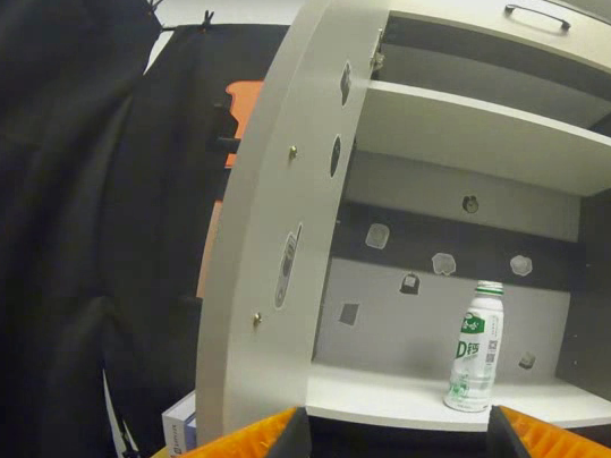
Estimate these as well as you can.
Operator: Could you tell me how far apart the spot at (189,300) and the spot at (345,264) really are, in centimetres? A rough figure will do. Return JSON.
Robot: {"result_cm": 42}
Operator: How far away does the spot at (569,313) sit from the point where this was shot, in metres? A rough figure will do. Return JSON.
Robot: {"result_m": 0.58}
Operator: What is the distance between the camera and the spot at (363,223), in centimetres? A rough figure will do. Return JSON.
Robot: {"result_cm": 70}
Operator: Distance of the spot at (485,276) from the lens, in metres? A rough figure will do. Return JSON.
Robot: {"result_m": 0.64}
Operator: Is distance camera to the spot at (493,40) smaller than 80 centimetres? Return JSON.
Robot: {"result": true}
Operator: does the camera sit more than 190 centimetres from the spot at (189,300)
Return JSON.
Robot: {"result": false}
